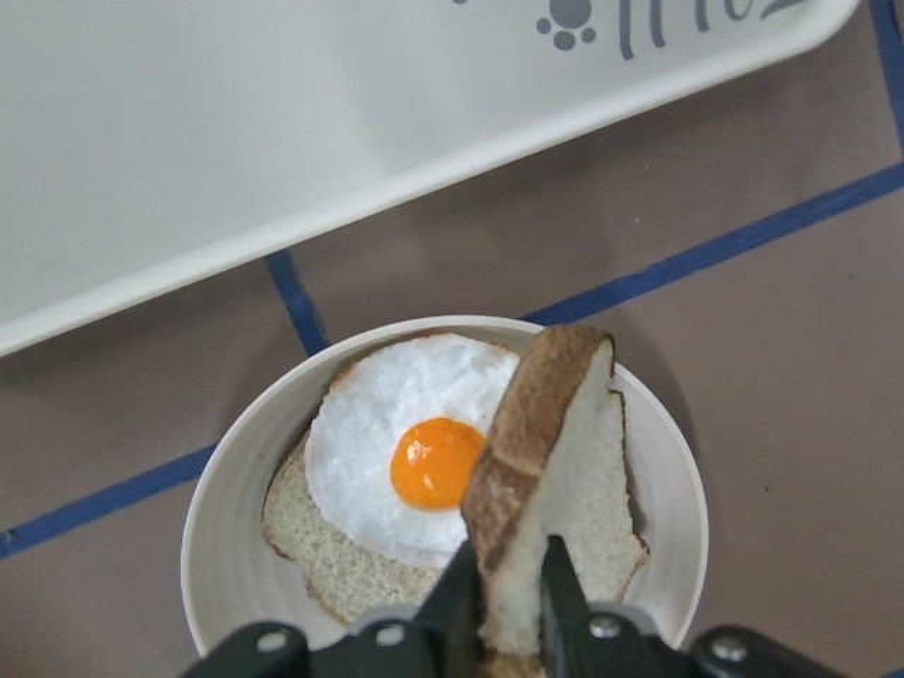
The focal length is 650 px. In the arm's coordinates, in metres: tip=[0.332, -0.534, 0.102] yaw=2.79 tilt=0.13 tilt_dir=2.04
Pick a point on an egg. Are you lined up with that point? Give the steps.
Egg: pixel (425, 451)
Spot straight below the gripper: (504, 580)
Error right in the picture ~ -0.015 m
Error up in the picture ~ 0.009 m
Picture right, in the arm's axes = (cos(yaw), sin(yaw)) = (cos(2.79), sin(2.79)) = (-0.939, 0.344)
Picture up, in the arm's axes = (-sin(yaw), cos(yaw)) = (-0.344, -0.939)
Move = error right * picture right + error up * picture up = -0.015 * (-0.939, 0.344) + 0.009 * (-0.344, -0.939) = (0.011, -0.014) m
New position = tip + move = (0.332, -0.534) + (0.011, -0.014) = (0.343, -0.548) m
Distance to move = sqrt(0.011**2 + (-0.014)**2) = 0.018 m
Lined up (within 0.02 m)? 0.018 < 0.02, so yes
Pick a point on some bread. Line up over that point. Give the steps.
Bread: pixel (544, 480)
Spot straight below the gripper: (504, 580)
Error right in the picture ~ 0.007 m
Error up in the picture ~ 0.030 m
Picture right, in the arm's axes = (cos(yaw), sin(yaw)) = (cos(2.79), sin(2.79)) = (-0.939, 0.344)
Picture up, in the arm's axes = (-sin(yaw), cos(yaw)) = (-0.344, -0.939)
Move = error right * picture right + error up * picture up = 0.007 * (-0.939, 0.344) + 0.030 * (-0.344, -0.939) = (-0.017, -0.026) m
New position = tip + move = (0.332, -0.534) + (-0.017, -0.026) = (0.315, -0.560) m
Distance to move = sqrt((-0.017)**2 + (-0.026)**2) = 0.031 m
Already lined up (within 0.02 m)? 0.031 >= 0.02, so no
